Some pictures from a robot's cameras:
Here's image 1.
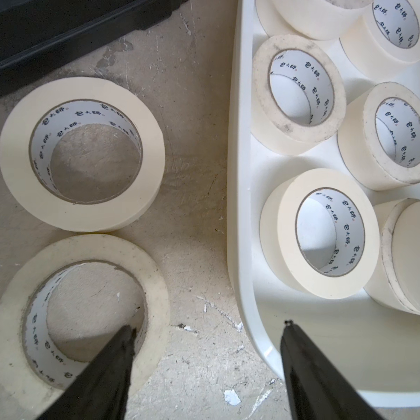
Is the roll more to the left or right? Right
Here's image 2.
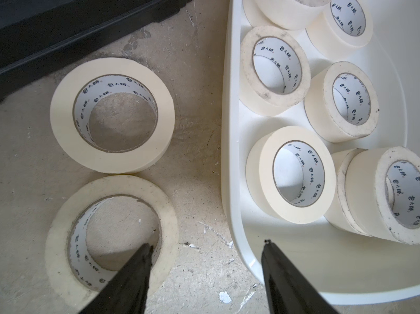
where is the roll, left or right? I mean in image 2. Right
